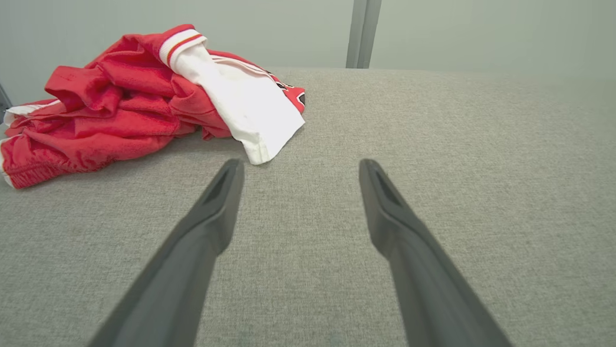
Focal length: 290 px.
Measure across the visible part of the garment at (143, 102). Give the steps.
Actual size ≈ 29.1 cm
Opposite edges: (5, 116), (294, 87)
Size in the image = sqrt((294 - 5)^2 + (116 - 87)^2) = 290 px
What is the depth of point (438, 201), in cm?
22.6
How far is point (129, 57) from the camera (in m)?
0.243
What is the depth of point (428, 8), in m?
0.714
